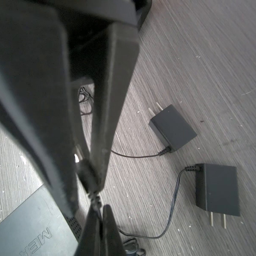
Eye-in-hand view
1. I need the actual distance from point <228, 65> to point <248, 186>, not the on-screen one.
Options: 0.161 metres | 0.077 metres | 0.694 metres | 0.334 metres
0.161 metres
2. Which is more close to camera, point <200, 125> or point <182, 235>?
Options: point <200, 125> | point <182, 235>
point <182, 235>
3. What is the distance between the camera and point <248, 186>?
Options: 0.202 metres | 0.097 metres
0.202 metres
4. Give me the range from the camera to point <228, 65>.
Options: 0.243 metres | 0.370 metres | 0.564 metres
0.243 metres
5. the depth at point <196, 131>?
Options: 0.457 metres | 0.051 metres | 0.219 metres | 0.105 metres
0.219 metres
